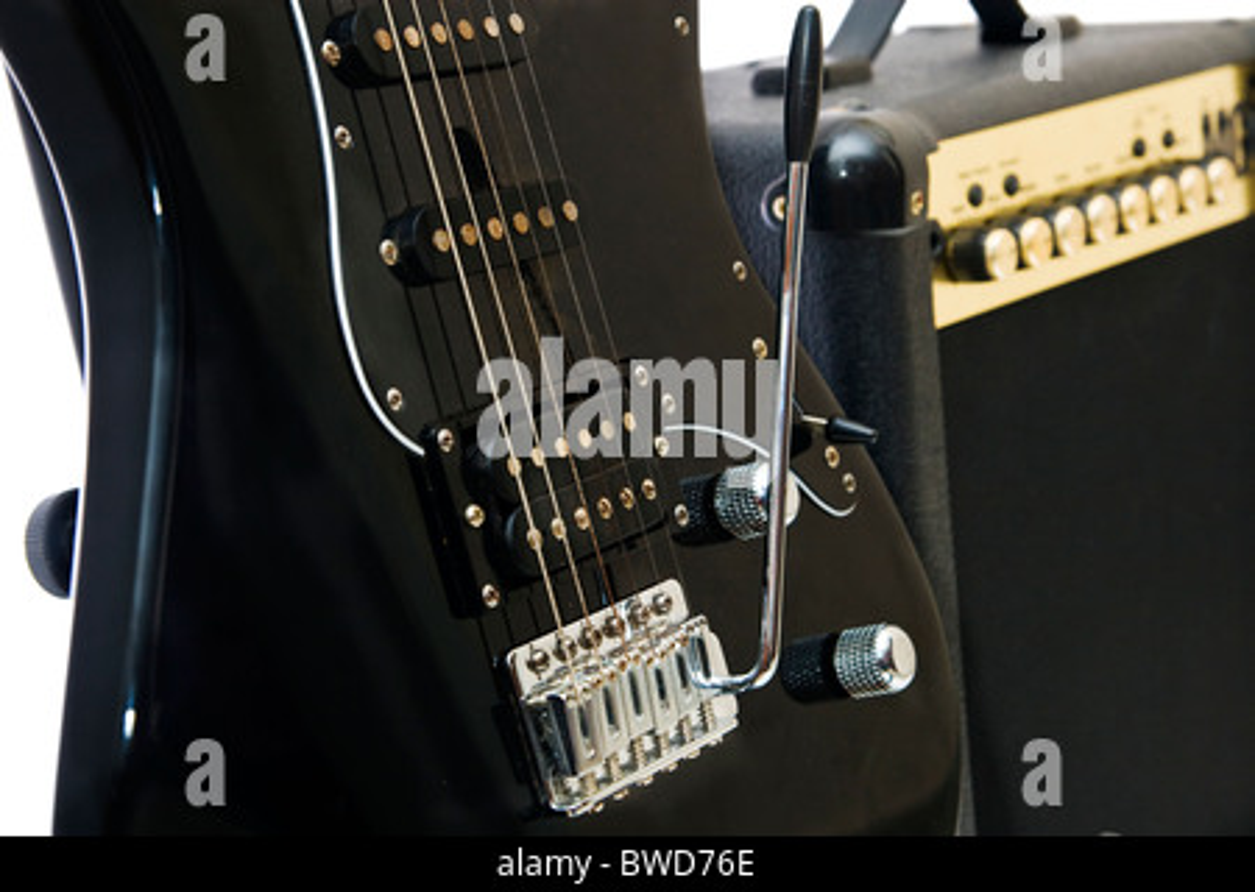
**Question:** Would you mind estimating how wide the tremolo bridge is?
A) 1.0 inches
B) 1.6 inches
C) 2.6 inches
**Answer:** C) 2.6 inches

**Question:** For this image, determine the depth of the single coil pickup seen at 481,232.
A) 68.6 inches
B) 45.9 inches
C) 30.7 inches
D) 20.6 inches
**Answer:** C) 30.7 inches

